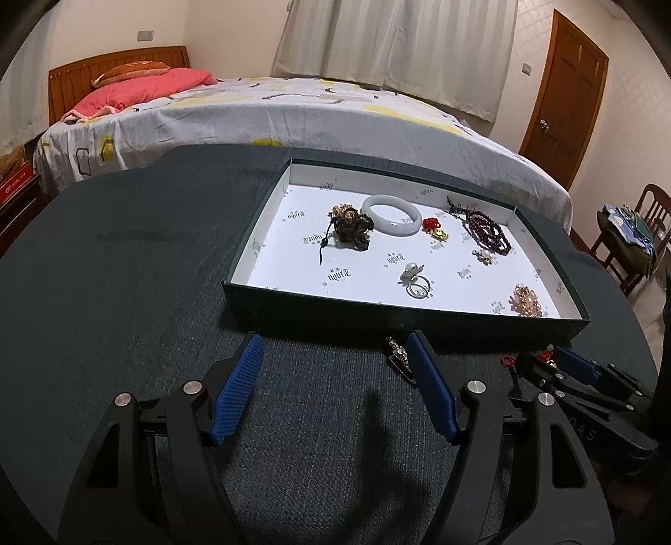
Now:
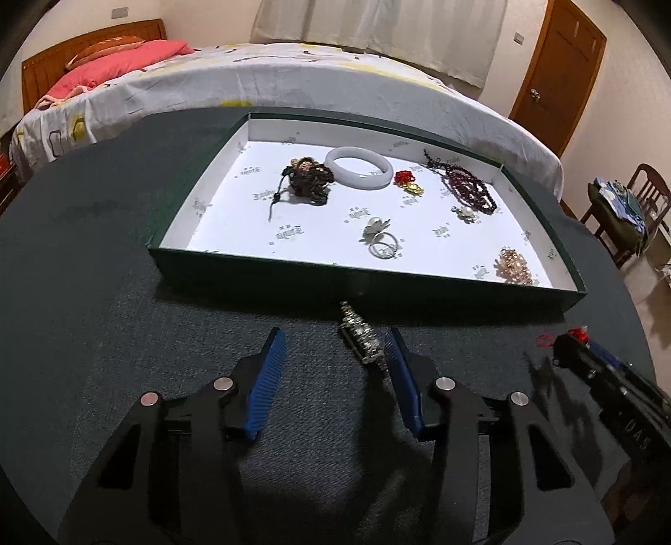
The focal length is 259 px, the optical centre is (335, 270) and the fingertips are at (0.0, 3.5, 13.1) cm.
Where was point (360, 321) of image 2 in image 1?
[403, 352]
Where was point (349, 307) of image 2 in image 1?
[394, 341]
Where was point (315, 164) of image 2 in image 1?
[358, 214]
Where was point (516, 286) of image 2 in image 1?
[528, 318]
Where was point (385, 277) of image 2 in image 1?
[421, 314]
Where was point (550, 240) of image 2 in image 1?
[558, 276]
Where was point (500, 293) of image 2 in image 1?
[515, 325]
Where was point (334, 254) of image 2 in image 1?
[378, 294]
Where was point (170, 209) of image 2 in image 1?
[237, 250]
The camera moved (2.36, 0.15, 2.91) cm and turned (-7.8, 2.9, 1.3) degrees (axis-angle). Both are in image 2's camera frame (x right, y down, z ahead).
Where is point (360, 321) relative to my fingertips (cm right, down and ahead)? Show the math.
Same point in image 1: (403, 352)
Lens distortion: too large to triangulate
Estimated depth ≈ 13.4 cm
Right of the camera = (x - centre x) * depth / focal length = (360 - 335) * 13.4 / 259 = 1.3 cm
Down from the camera = (y - centre y) * depth / focal length = (321 - 270) * 13.4 / 259 = 2.6 cm
From the fingertips = (right, down, depth) - fingertips = (1.3, 2.6, 13.4) - (0.0, 3.5, 13.1) = (1.3, -0.9, 0.3) cm
Would closing now pinch that exact spot? maybe
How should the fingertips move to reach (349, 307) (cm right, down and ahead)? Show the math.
Same point in image 1: (394, 341)
Lens distortion: too large to triangulate
Estimated depth ≈ 13.7 cm
Right of the camera = (x - centre x) * depth / focal length = (349 - 335) * 13.7 / 259 = 0.7 cm
Down from the camera = (y - centre y) * depth / focal length = (307 - 270) * 13.7 / 259 = 2.0 cm
From the fingertips = (right, down, depth) - fingertips = (0.7, 2.0, 13.7) - (0.0, 3.5, 13.1) = (0.7, -1.5, 0.6) cm
Would closing now pinch that exact spot? maybe
